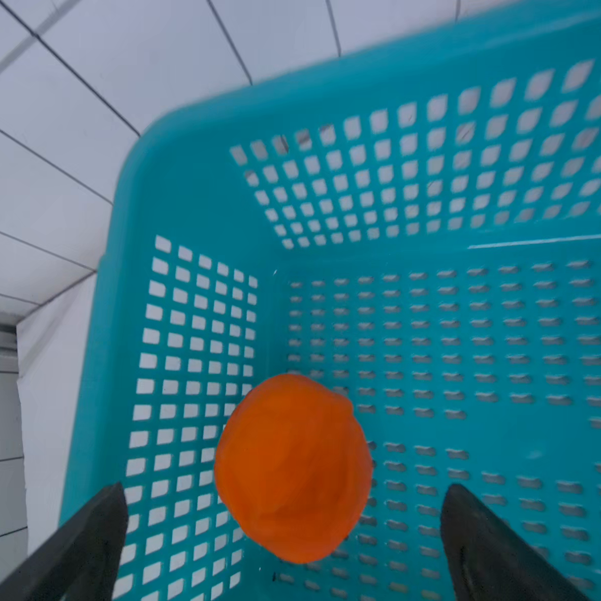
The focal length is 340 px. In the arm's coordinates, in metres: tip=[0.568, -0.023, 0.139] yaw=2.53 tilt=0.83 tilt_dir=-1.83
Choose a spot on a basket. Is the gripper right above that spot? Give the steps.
Basket: at (442, 223)
Going straight down, the gripper lands at: (312, 477)
Gap right in the picture ≈ 0.063 m
Gap up in the picture ≈ 0.110 m
Picture right, in the arm's axes = (cos(yaw), sin(yaw)) = (cos(2.53), sin(2.53)) = (-0.819, 0.574)
Picture up, in the arm's axes = (-sin(yaw), cos(yaw)) = (-0.574, -0.819)
Move = gap right · picture right + gap up · picture up = 0.063 · (-0.819, 0.574) + 0.110 · (-0.574, -0.819) = (-0.115, -0.054) m
Goal = tip + move = (0.568, -0.023) + (-0.115, -0.054) = (0.453, -0.077) m
Length of the move = √((-0.115)² + (-0.054)²) = 0.127 m
Lined up (within 0.02 m)? 0.127 ≥ 0.02, so no
